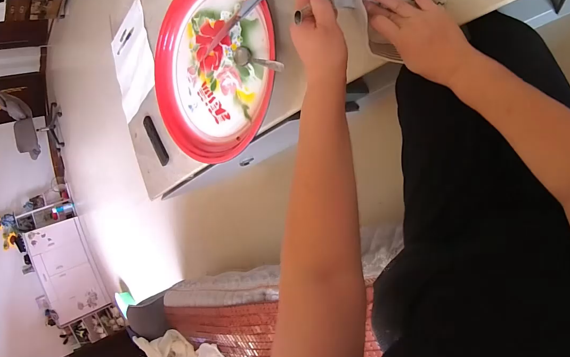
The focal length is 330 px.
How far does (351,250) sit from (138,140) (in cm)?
80.5

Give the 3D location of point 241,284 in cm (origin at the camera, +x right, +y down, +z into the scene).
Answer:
(-14.6, 33.2, 99.6)

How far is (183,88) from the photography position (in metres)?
0.71

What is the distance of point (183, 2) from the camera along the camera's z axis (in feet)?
2.04

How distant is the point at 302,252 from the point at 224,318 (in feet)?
2.60

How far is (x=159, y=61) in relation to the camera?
71.6cm

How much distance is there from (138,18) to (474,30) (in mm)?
885

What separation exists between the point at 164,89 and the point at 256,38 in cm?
29.6

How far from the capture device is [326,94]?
327mm

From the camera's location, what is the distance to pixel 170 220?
6.128 ft

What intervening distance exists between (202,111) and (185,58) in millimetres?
136

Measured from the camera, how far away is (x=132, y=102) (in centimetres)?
88.2

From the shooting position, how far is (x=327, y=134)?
12.88 inches

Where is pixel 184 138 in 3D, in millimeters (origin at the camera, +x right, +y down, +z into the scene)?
(-219, -83, 684)

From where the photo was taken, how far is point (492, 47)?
1.780 ft

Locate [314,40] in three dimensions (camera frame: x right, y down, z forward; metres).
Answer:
(0.028, -0.145, 0.323)

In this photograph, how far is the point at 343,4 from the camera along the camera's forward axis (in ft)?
1.19
